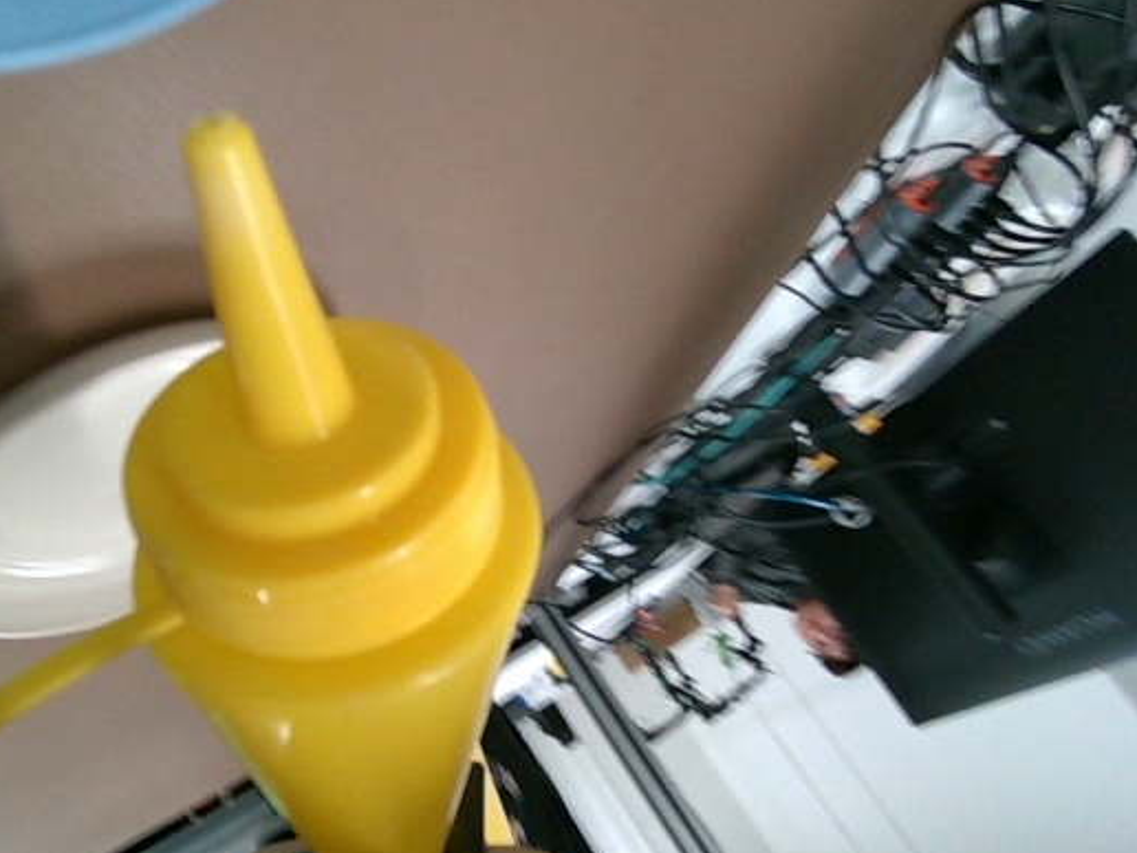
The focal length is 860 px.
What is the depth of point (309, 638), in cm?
7.9
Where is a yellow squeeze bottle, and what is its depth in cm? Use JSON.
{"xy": [331, 499], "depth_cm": 7.5}
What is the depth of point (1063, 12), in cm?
45.3
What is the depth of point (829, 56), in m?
0.399
